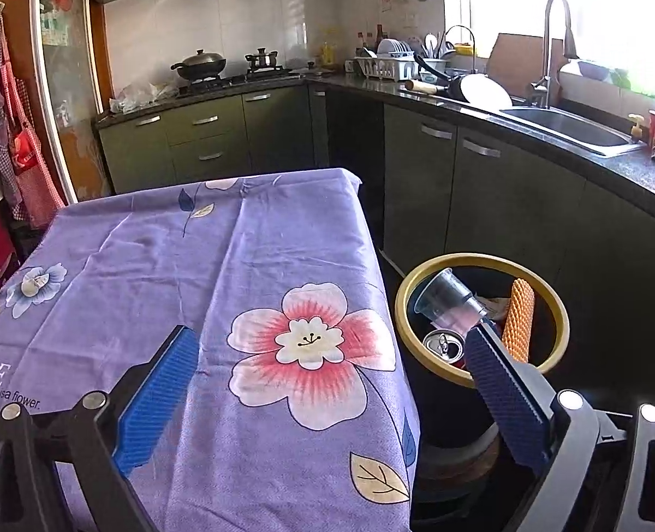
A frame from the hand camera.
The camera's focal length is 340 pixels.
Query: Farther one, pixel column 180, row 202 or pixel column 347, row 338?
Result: Pixel column 180, row 202.
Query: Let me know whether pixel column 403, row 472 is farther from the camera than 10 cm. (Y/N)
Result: Y
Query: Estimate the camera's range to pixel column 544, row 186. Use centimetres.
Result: Roughly 58.8 cm from the viewpoint.
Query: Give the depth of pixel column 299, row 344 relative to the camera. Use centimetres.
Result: The camera is 30.5 cm from pixel column 299, row 344.
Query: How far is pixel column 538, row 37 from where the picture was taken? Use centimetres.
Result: Close to 86.5 cm.
